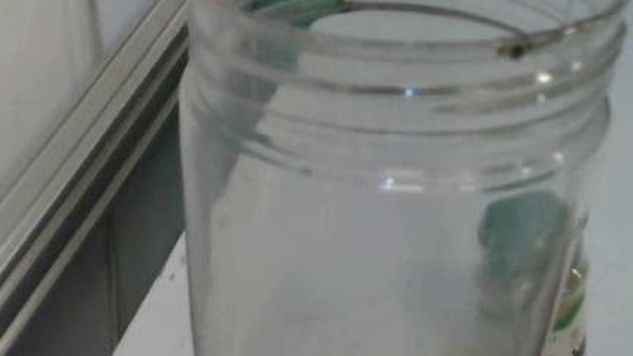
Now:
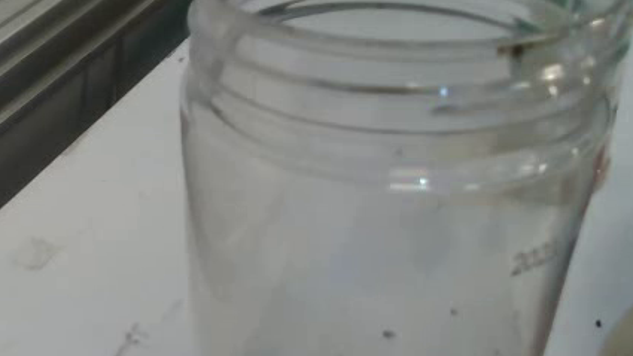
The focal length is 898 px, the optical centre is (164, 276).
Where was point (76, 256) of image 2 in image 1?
out of view
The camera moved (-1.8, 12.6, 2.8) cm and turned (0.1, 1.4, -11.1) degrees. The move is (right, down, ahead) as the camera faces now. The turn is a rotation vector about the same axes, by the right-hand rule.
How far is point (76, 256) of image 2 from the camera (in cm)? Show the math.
Match in image 1: out of view, so can't triangulate
Estimated depth ≈ 39.4 cm
